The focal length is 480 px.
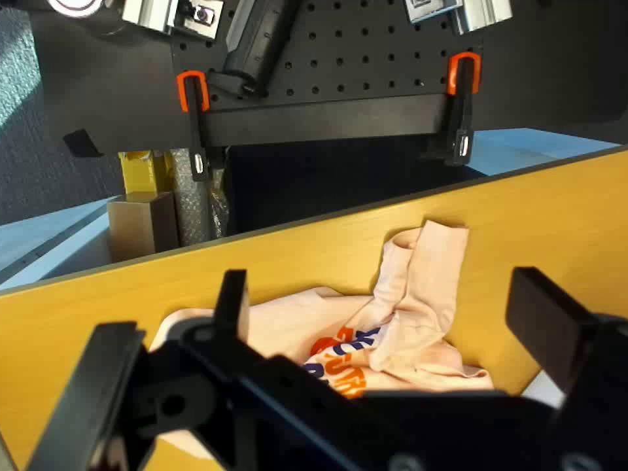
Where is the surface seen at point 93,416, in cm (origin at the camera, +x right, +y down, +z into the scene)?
(-4.0, 3.3, 8.5)

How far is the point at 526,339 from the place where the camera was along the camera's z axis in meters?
0.154

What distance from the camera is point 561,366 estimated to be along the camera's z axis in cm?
13.4

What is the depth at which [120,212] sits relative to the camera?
874mm

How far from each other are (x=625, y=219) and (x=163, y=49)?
56.0 cm

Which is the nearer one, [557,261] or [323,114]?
[323,114]

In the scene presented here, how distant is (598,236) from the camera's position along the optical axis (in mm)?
591

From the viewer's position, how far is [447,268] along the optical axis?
0.586 m

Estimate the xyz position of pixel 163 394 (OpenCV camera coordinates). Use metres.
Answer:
(-0.035, 0.037, 0.110)

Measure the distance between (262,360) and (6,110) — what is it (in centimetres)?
146.1

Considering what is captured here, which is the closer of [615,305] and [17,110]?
[615,305]

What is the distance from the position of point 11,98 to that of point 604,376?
1.491m

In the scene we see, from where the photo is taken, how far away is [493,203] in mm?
574

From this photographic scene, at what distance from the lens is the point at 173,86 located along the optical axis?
49.3cm

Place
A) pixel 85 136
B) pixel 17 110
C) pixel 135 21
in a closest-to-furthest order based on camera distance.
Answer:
pixel 135 21
pixel 85 136
pixel 17 110

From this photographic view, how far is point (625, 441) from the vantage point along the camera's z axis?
0.076 metres

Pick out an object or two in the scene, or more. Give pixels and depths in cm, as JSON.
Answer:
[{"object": "peach long-sleeved shirt", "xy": [425, 288], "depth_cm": 59.0}]

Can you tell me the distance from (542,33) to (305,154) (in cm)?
81.7
